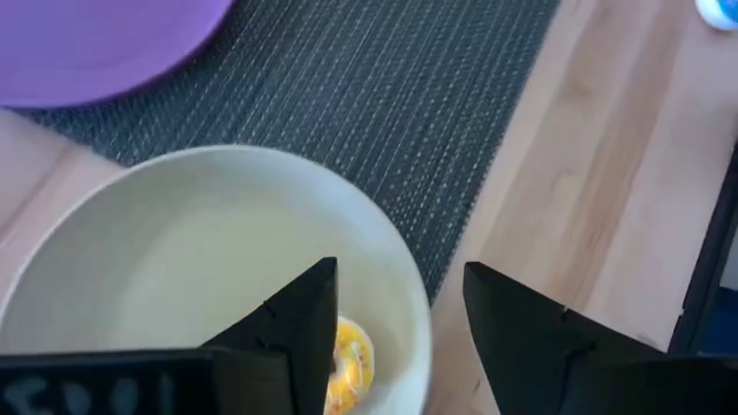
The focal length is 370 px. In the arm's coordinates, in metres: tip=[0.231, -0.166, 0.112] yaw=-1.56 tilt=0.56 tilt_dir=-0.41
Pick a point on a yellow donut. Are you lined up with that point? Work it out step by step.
Yellow donut: pixel (349, 360)
Going straight down, the gripper lands at: (347, 273)
Error right in the picture ≈ 0.000 m
Error up in the picture ≈ -0.043 m
Picture right, in the arm's axes = (cos(yaw), sin(yaw)) = (cos(-1.56), sin(-1.56)) = (0.011, -1.000)
Picture up, in the arm's axes = (-sin(yaw), cos(yaw)) = (1.000, 0.011)
Move = error right × picture right + error up × picture up = 0.000 × (0.011, -1.000) + (-0.043) × (1.000, 0.011) = (-0.043, 0.000) m
New position = tip + move = (0.231, -0.166) + (-0.043, 0.000) = (0.188, -0.166) m
Distance to move = √((-0.043)² + 0.000²) = 0.043 m
Lined up (within 0.02 m)? 0.043 ≥ 0.02, so no
